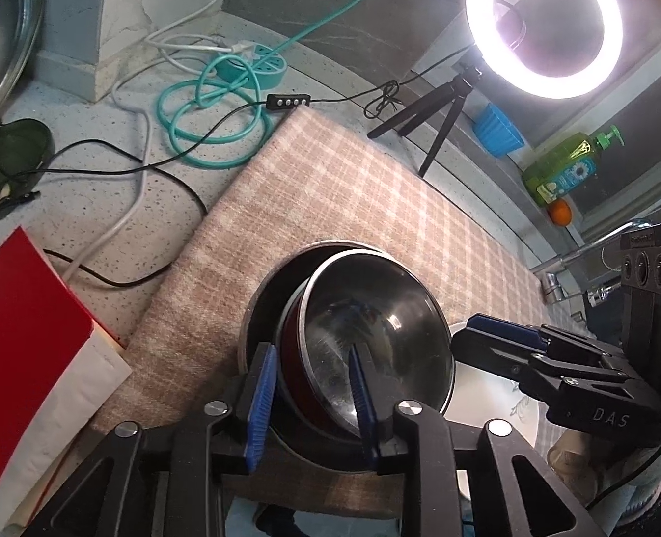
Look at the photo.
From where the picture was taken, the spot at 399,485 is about 0.218 m away.
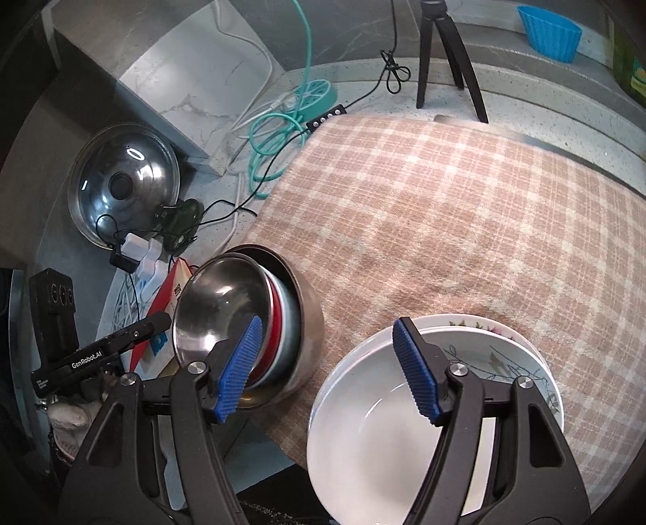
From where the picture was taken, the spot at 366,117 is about 0.318 m away.
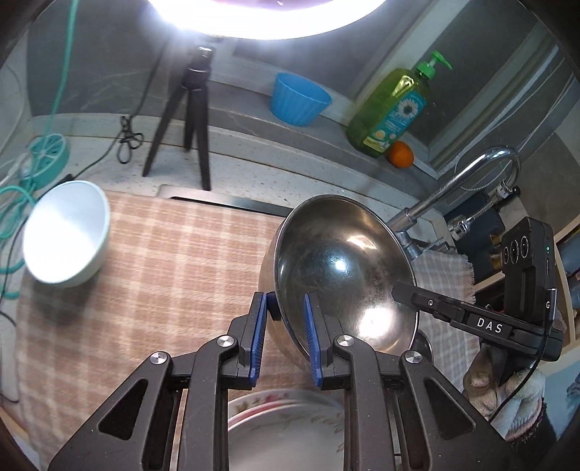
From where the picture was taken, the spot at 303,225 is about 0.166 m away.
